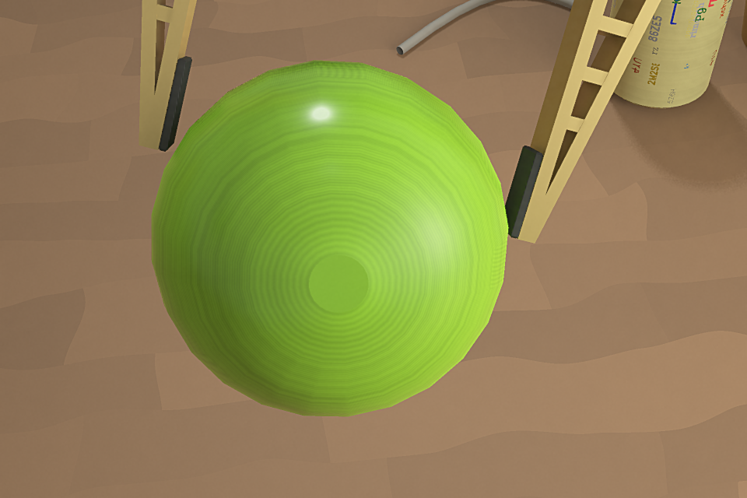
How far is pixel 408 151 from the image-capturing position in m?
0.182

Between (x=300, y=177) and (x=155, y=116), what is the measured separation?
46mm

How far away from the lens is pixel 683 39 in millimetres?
530

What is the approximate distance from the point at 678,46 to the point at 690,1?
0.030 metres

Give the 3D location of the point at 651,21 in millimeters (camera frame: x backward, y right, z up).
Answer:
(-527, 160, 131)

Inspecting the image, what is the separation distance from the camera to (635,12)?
0.208 m

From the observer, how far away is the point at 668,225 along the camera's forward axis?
0.513 m

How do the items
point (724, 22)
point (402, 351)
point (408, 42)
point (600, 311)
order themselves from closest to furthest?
point (402, 351) < point (600, 311) < point (724, 22) < point (408, 42)

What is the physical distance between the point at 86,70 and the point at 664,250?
39.9cm

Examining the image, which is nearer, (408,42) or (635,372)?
(635,372)

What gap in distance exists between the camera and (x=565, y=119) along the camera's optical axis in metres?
0.210

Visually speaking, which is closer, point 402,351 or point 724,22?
point 402,351

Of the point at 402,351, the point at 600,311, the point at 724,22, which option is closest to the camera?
the point at 402,351

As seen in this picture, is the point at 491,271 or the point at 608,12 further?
the point at 608,12

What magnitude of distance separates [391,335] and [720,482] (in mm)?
288

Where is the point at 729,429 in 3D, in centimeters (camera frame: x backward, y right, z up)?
(-42.8, 16.7, -8.5)

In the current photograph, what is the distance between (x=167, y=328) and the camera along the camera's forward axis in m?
0.482

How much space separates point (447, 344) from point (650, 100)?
420 mm

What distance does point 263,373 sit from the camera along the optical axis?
188mm

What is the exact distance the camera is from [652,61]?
54.5 centimetres

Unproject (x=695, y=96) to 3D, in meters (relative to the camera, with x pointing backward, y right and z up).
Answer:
(-0.569, 0.200, 0.095)

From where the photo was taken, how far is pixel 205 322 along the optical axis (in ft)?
0.614

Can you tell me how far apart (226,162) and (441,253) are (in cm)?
4.7
